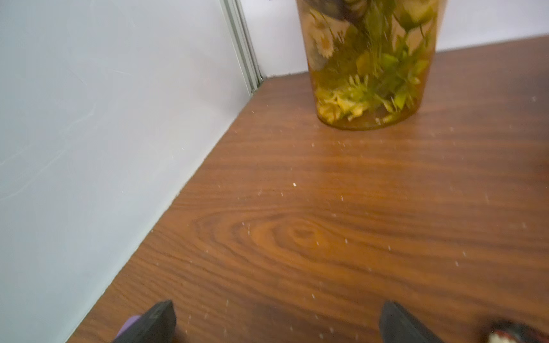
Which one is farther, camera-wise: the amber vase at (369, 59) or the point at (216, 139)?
the point at (216, 139)
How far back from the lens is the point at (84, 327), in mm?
It's about 190 millimetres away.
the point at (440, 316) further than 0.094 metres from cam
yes
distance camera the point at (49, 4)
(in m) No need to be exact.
About 0.23 metres.
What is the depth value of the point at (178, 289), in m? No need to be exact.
0.19 metres, roughly.
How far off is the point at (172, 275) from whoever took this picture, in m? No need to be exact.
The point at (172, 275) sits about 0.21 metres away.
